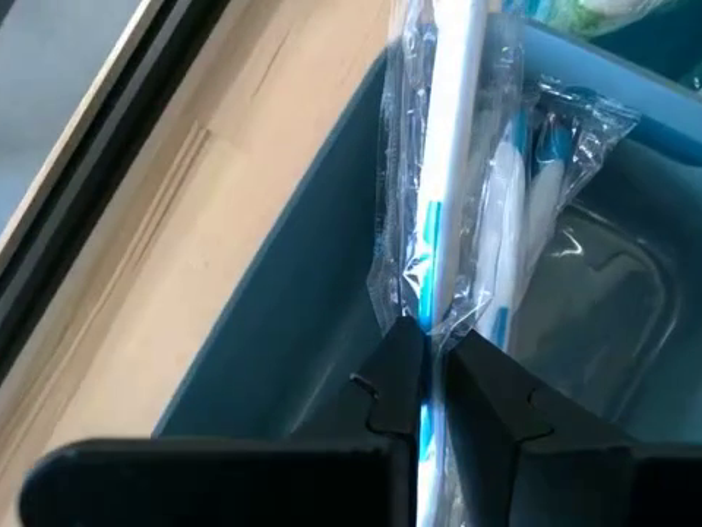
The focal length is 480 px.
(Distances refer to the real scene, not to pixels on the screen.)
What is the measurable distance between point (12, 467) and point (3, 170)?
4.438ft

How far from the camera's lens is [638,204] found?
16.6cm

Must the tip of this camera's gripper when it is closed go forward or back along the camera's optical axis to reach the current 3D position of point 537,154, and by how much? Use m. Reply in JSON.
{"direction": "forward", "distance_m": 0.032}

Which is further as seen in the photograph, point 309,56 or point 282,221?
point 309,56

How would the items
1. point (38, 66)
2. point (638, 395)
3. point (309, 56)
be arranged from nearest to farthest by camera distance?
1. point (638, 395)
2. point (309, 56)
3. point (38, 66)

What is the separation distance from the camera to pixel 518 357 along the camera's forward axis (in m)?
0.183

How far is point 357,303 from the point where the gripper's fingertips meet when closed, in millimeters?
87

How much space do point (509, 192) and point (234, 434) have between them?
0.124 meters

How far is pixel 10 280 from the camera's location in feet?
0.758

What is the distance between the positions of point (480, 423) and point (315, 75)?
18.9 cm

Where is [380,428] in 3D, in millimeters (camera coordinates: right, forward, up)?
(4, 61, -21)

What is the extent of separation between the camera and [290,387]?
0.190m

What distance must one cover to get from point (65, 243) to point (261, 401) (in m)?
0.132

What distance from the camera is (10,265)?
231mm

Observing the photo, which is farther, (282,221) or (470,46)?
(282,221)

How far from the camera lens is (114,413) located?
0.228 m

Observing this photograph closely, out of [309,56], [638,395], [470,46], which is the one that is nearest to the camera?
[470,46]

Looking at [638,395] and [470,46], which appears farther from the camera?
[638,395]

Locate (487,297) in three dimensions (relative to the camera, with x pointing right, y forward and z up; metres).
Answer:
(0.040, 0.136, -0.010)

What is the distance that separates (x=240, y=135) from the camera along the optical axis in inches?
8.90

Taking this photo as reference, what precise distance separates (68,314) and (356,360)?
0.146m

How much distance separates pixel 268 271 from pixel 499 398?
0.084 m

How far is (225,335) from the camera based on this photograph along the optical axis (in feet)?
0.444

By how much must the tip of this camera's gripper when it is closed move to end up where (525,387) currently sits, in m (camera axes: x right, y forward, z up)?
(0.008, -0.038, 0.001)

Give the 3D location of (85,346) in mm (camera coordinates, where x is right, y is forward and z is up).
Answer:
(-126, 234, -39)

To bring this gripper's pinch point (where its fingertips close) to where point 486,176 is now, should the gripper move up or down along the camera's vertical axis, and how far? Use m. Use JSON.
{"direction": "up", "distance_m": 0.045}

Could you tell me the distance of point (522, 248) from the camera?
14.1 cm
